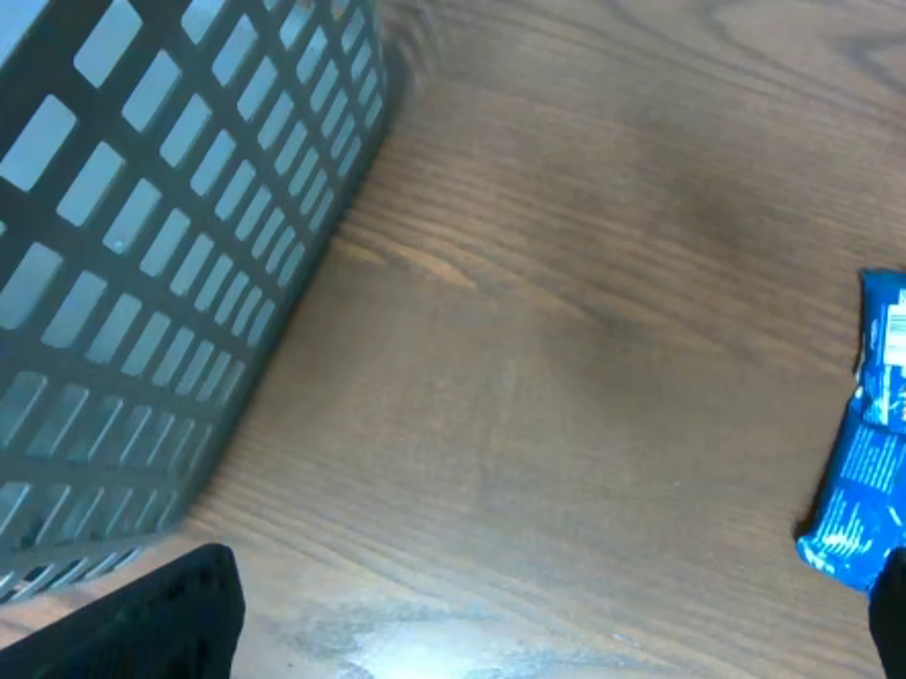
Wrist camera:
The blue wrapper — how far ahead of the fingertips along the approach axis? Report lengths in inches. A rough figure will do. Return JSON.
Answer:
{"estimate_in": 10}
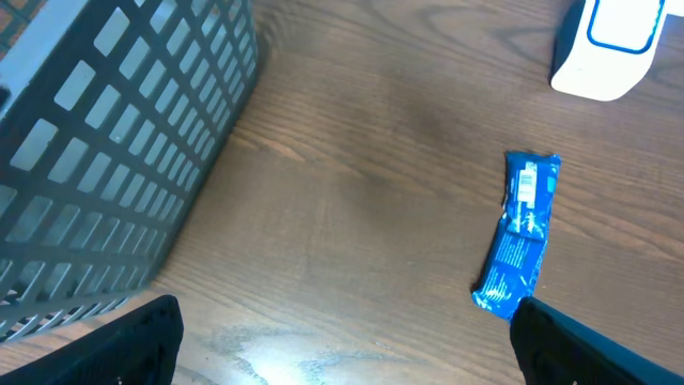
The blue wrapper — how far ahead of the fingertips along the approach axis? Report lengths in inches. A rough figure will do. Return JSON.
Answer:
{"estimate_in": 10}
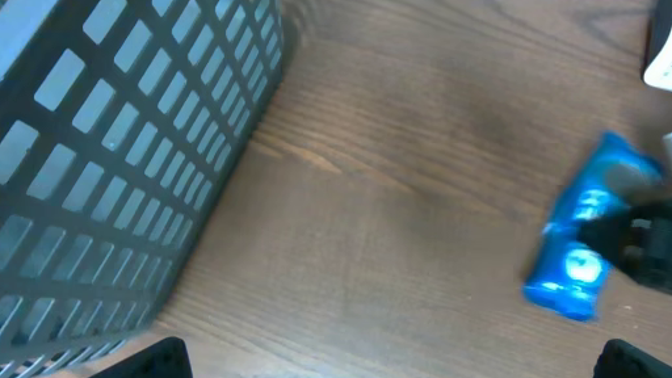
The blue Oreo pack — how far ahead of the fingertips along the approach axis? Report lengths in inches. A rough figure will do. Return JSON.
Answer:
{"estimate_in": 9}
